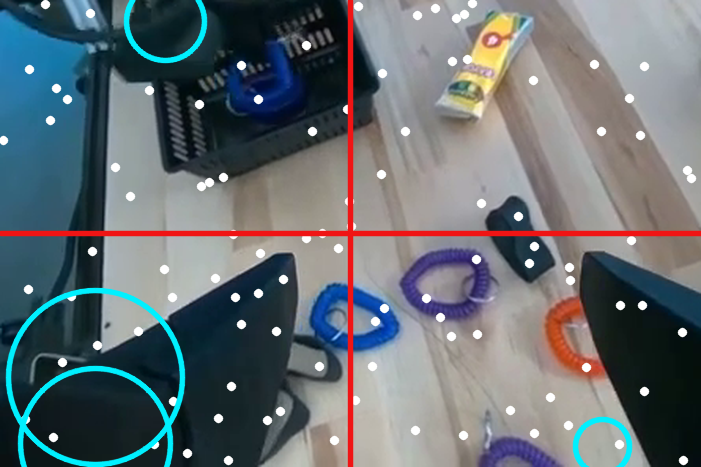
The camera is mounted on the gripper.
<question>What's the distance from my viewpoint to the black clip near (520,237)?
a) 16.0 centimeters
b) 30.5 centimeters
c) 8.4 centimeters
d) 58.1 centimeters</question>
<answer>b</answer>
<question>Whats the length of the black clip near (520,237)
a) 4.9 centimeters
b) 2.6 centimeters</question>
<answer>a</answer>
